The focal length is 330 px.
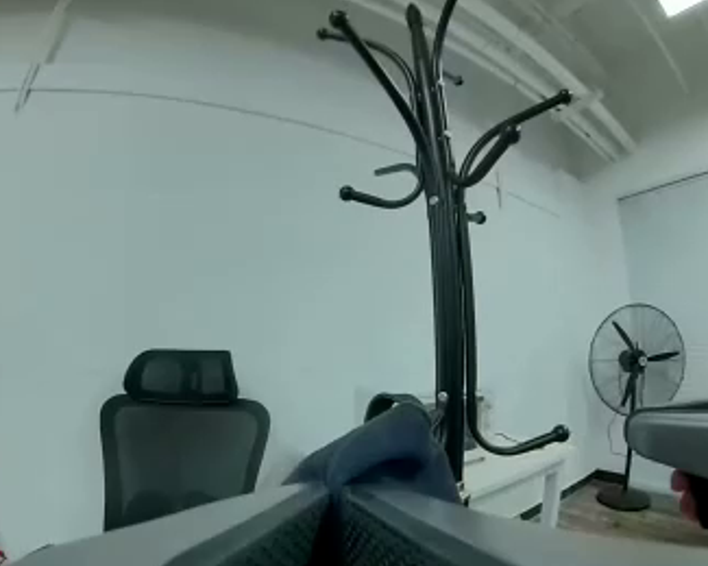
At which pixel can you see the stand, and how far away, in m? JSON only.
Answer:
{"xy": [449, 271], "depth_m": 0.404}

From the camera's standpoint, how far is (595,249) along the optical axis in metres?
2.650

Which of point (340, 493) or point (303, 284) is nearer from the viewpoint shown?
point (340, 493)

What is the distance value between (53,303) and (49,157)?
1.900ft

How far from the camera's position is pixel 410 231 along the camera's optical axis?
5.520ft

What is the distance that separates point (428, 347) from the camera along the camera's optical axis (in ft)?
5.206

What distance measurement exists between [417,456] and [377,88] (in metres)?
2.096

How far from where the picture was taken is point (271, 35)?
5.119 feet

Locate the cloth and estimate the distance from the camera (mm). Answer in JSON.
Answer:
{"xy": [377, 447], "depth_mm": 109}

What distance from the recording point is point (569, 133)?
2957 millimetres

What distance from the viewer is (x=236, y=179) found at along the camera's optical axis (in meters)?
1.314

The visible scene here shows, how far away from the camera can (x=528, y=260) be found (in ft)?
7.000

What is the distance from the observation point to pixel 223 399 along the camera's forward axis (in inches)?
37.11

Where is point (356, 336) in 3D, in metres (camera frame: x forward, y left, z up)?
(1.424, -0.010, -0.232)

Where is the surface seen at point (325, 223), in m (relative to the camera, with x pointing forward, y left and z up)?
(1.466, 0.124, 0.268)

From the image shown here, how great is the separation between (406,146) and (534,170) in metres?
1.304

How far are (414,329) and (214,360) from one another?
3.121 ft

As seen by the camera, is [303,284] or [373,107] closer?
[303,284]

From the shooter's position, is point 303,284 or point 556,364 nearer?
point 303,284
